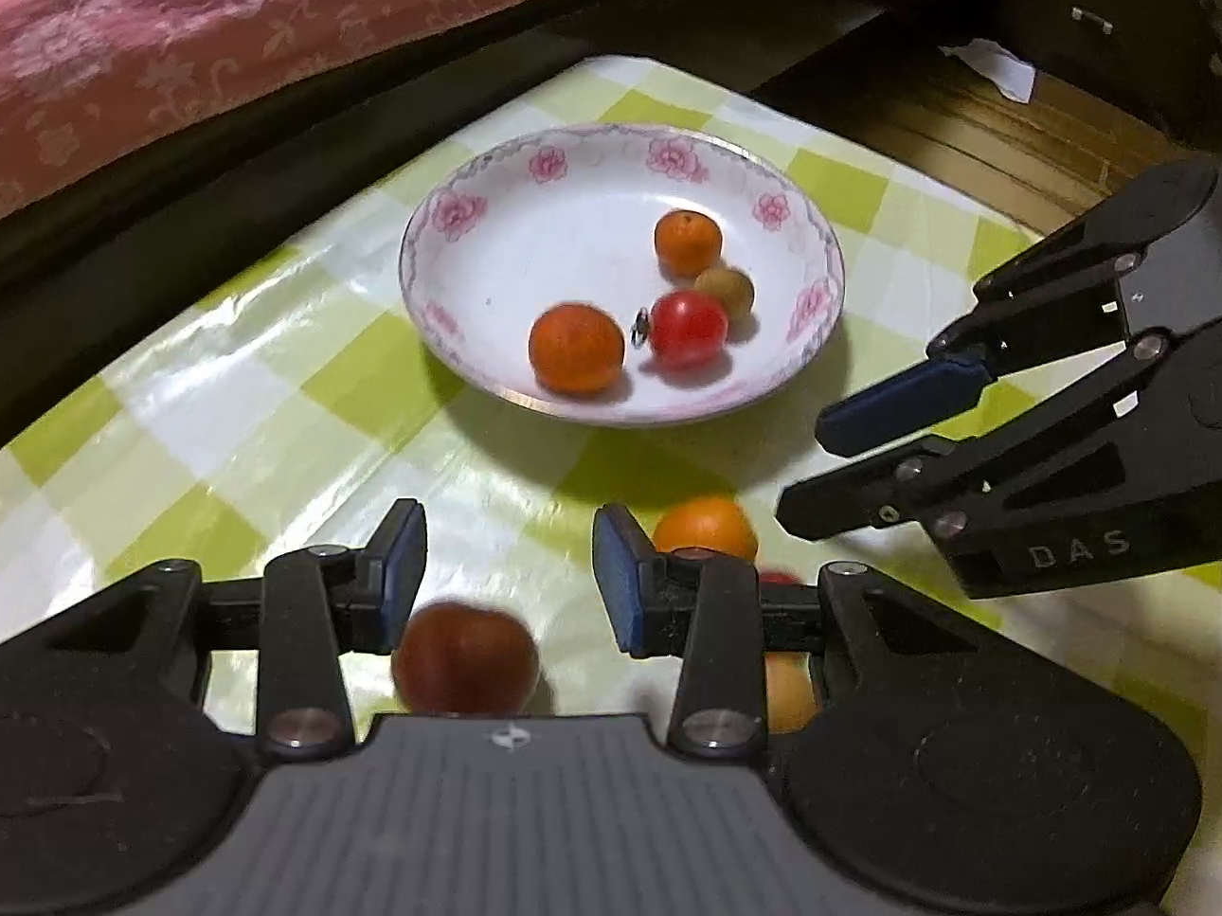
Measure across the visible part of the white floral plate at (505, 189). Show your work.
True size ≈ 17.7 cm
Edges: (397, 276), (845, 276)
Apparent size = 845 - 397 = 448 px
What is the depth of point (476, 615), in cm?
18.0
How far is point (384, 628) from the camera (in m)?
0.10
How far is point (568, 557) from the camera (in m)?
0.23
